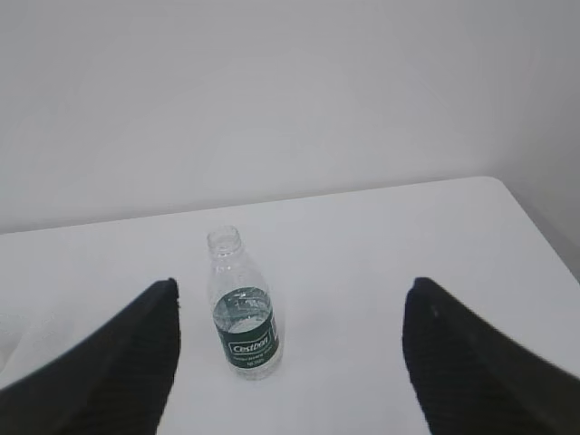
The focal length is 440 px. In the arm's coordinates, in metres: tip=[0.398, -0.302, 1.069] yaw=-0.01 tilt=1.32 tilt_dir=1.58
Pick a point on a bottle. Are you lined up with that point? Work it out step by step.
Bottle: at (242, 312)
Going straight down, the gripper lands: below the picture
Error right in the picture ≈ -0.056 m
Error up in the picture ≈ 0.180 m
Picture right, in the arm's axes = (cos(yaw), sin(yaw)) = (cos(-0.01), sin(-0.01)) = (1.000, -0.010)
Picture up, in the arm's axes = (-sin(yaw), cos(yaw)) = (0.010, 1.000)
Move = error right × picture right + error up × picture up = -0.056 × (1.000, -0.010) + 0.180 × (0.010, 1.000) = (-0.054, 0.181) m
New position = tip + move = (0.398, -0.302) + (-0.054, 0.181) = (0.344, -0.121) m
Distance to move = √((-0.054)² + 0.181²) = 0.189 m
Lined up (within 0.02 m)? 0.189 ≥ 0.02, so no
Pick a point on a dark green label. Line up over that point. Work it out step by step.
Dark green label: at (248, 349)
Going straight down, the gripper lands: below the picture
Error right in the picture ≈ -0.056 m
Error up in the picture ≈ 0.170 m
Picture right, in the arm's axes = (cos(yaw), sin(yaw)) = (cos(-0.01), sin(-0.01)) = (1.000, -0.010)
Picture up, in the arm's axes = (-sin(yaw), cos(yaw)) = (0.010, 1.000)
Move = error right × picture right + error up × picture up = -0.056 × (1.000, -0.010) + 0.170 × (0.010, 1.000) = (-0.054, 0.171) m
New position = tip + move = (0.398, -0.302) + (-0.054, 0.171) = (0.344, -0.131) m
Distance to move = √((-0.054)² + 0.171²) = 0.179 m
Lined up before moving (within 0.02 m)? 0.179 ≥ 0.02, so no
